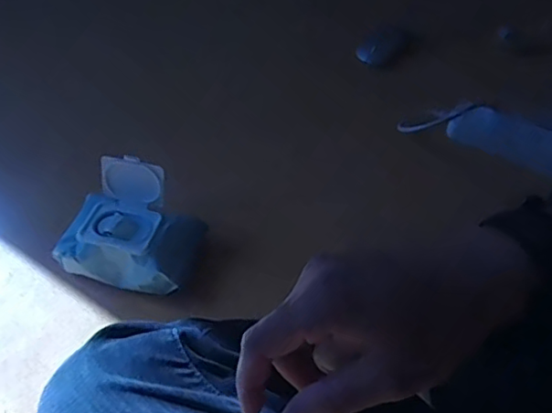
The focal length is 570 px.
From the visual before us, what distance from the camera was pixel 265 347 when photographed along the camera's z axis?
29.0 centimetres

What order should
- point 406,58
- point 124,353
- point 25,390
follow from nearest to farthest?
point 124,353, point 25,390, point 406,58

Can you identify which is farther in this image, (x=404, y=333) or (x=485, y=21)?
(x=485, y=21)

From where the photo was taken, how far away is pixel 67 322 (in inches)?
27.61

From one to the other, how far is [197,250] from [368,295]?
0.476m

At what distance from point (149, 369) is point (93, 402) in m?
0.045

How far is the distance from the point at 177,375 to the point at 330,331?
0.637 ft

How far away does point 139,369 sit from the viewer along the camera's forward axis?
0.426 meters

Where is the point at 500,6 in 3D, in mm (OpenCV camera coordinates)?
(401, -357, 1026)

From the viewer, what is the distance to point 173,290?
695 mm

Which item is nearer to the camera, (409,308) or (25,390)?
(409,308)

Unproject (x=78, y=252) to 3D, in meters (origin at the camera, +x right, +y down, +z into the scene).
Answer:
(-0.240, 0.056, 0.697)

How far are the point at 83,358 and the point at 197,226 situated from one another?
1.053 ft

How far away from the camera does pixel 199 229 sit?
74.0 cm

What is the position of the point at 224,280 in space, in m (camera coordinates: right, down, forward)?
(-0.067, 0.095, 0.743)

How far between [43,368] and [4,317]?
94 millimetres

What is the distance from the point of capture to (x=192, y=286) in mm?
714

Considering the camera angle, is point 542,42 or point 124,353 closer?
point 124,353

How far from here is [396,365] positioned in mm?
277

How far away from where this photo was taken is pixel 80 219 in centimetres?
72.8

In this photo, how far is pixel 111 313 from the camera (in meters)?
0.706

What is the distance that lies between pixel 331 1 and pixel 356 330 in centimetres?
108.8

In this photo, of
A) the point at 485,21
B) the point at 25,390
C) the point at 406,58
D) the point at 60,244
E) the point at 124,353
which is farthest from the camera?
the point at 485,21
